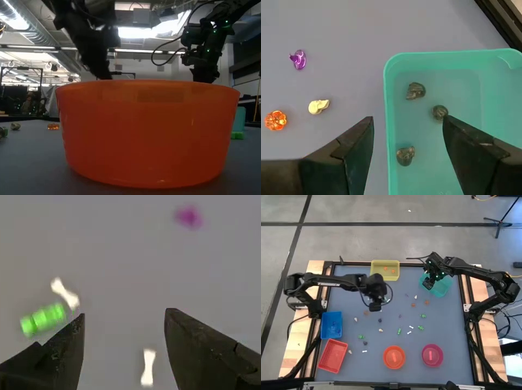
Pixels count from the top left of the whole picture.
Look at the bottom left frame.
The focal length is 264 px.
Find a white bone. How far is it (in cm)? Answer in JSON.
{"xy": [148, 366], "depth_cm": 20.1}
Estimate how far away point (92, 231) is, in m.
0.225
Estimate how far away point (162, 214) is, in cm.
23.0
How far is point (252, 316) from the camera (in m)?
0.212
